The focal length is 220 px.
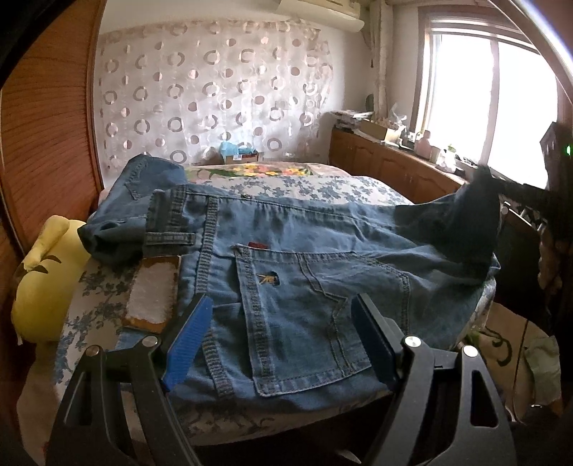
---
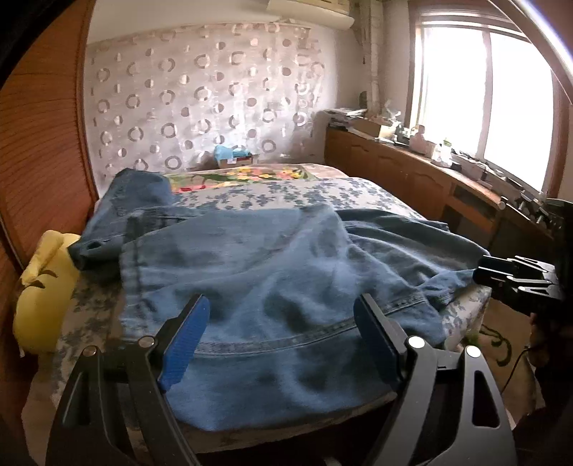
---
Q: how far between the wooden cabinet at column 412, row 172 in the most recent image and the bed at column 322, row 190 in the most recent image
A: 122 centimetres
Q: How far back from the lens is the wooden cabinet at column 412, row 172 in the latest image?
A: 133 centimetres
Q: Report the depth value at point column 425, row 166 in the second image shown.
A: 121 centimetres
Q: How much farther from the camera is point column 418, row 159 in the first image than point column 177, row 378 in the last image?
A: 129 centimetres
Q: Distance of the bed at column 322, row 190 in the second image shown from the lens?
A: 51 centimetres
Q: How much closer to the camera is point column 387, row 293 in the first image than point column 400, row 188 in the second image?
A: 127 centimetres
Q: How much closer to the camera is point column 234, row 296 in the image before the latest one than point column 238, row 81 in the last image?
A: 141 centimetres
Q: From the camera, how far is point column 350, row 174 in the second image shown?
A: 197 centimetres
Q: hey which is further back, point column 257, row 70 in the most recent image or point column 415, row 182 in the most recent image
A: point column 257, row 70 in the most recent image
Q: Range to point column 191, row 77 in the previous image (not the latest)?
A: 143 centimetres
